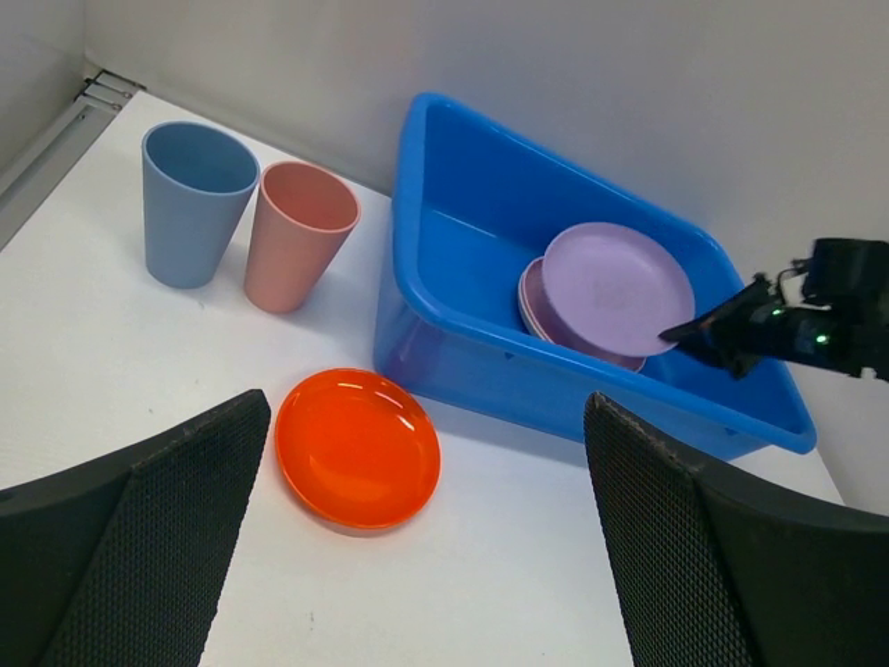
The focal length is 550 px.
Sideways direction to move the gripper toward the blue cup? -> left
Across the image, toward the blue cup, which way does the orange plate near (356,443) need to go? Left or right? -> left
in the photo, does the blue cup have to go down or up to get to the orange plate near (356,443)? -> down
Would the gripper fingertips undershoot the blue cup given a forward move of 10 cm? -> yes
